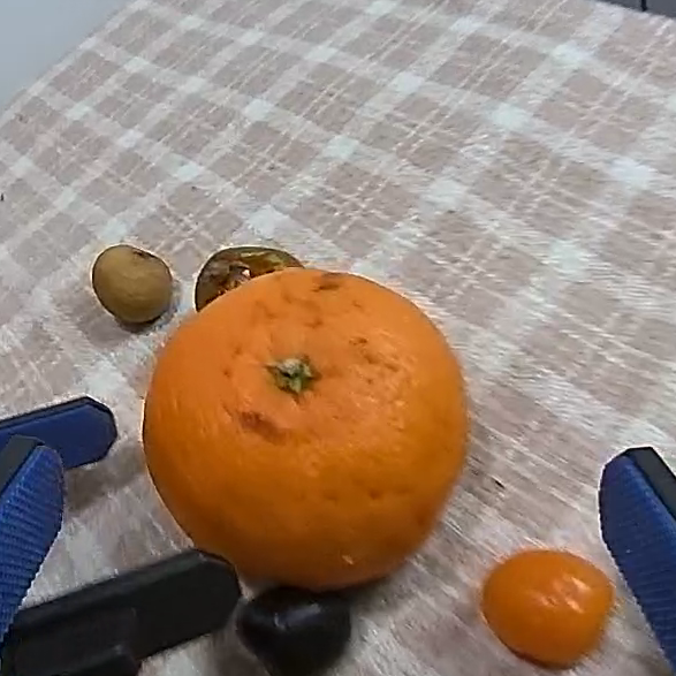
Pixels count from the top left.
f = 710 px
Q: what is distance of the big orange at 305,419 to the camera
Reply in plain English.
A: The distance from the camera to the big orange at 305,419 comes out to 13.2 cm.
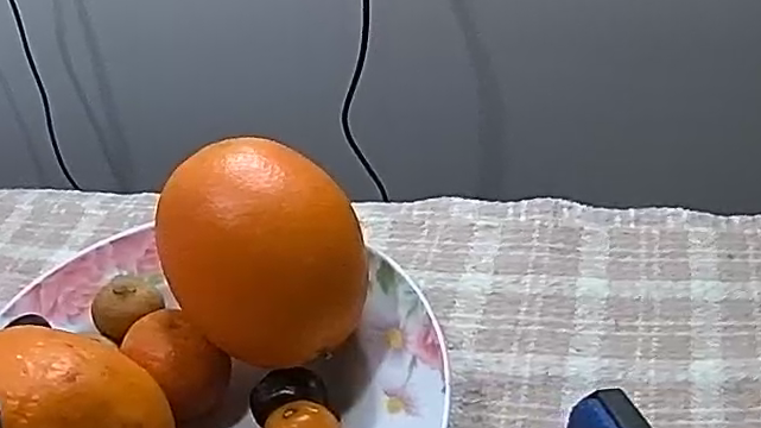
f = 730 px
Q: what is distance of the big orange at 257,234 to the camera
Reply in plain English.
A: The distance from the camera to the big orange at 257,234 comes out to 21.5 cm.
